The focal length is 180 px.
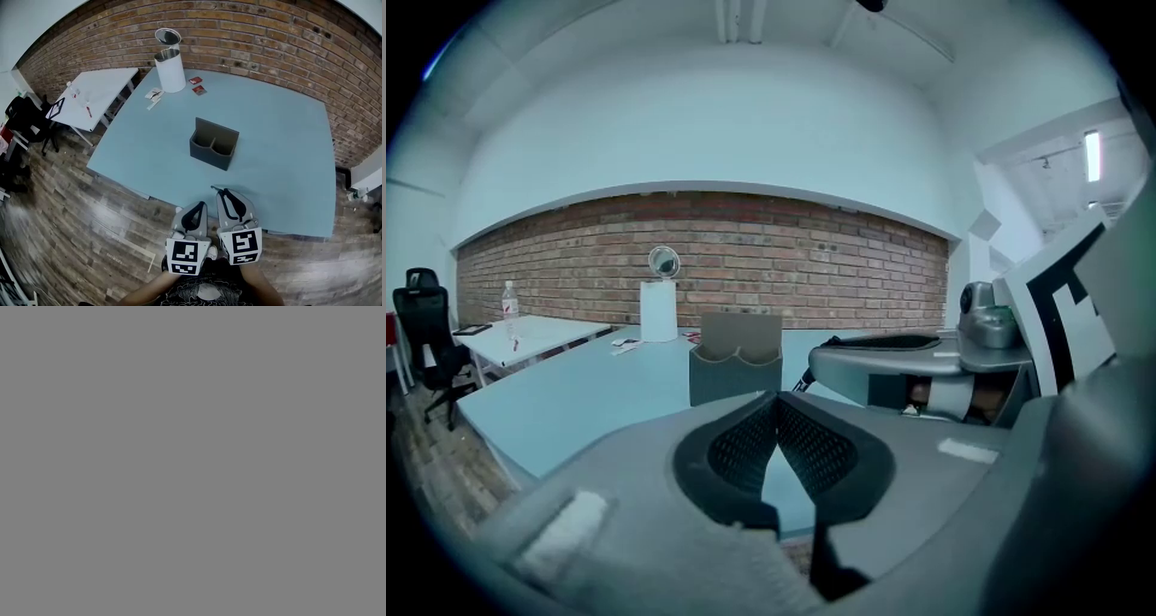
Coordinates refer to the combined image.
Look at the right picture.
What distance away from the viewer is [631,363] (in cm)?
38.2

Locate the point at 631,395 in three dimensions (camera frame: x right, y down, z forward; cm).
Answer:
(-26.1, 16.6, 26.7)

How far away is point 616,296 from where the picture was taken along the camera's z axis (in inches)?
28.53

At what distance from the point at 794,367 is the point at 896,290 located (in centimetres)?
89.9

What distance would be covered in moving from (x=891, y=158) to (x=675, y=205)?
122.3cm

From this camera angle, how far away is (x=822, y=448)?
6.8 centimetres

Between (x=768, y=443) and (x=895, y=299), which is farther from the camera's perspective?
(x=895, y=299)

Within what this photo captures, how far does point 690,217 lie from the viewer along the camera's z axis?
75.4cm

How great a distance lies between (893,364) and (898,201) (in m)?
1.123

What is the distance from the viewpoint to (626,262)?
720 mm

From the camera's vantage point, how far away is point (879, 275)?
0.941m

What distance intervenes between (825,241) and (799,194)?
26.5 centimetres

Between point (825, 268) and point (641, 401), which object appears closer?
point (641, 401)

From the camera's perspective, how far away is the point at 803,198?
0.778 m

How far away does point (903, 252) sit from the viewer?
96.1cm

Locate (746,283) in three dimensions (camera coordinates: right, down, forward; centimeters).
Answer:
(-12.2, -10.6, 82.8)

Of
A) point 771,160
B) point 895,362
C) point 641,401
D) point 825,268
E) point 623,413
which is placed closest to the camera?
point 895,362

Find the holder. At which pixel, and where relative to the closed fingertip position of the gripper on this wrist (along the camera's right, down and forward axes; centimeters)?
(737, 366), offset (-6.5, 4.2, 16.5)
